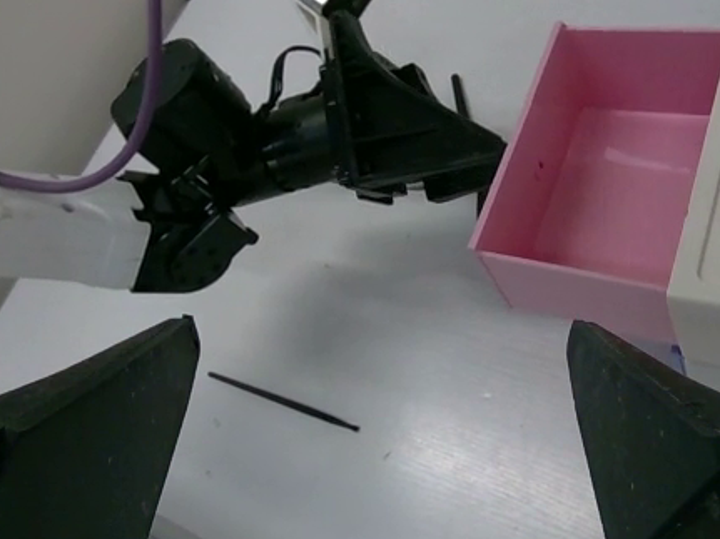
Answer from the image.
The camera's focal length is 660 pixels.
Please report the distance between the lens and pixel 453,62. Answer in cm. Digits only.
61.5
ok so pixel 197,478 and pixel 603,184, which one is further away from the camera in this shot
pixel 197,478
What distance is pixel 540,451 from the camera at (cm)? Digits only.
42.1
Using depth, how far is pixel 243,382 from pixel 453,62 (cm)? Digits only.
35.2
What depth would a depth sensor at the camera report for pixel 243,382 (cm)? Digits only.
56.7
